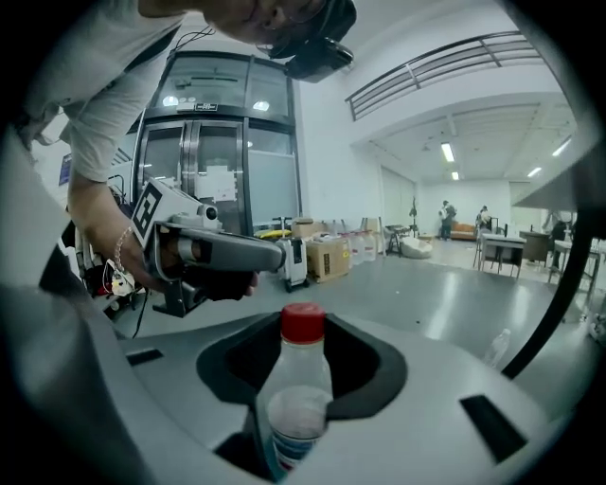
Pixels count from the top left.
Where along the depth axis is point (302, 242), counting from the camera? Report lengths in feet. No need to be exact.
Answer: 5 ft
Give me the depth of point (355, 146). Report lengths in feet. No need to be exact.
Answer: 9 ft
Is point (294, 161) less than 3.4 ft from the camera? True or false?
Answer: False
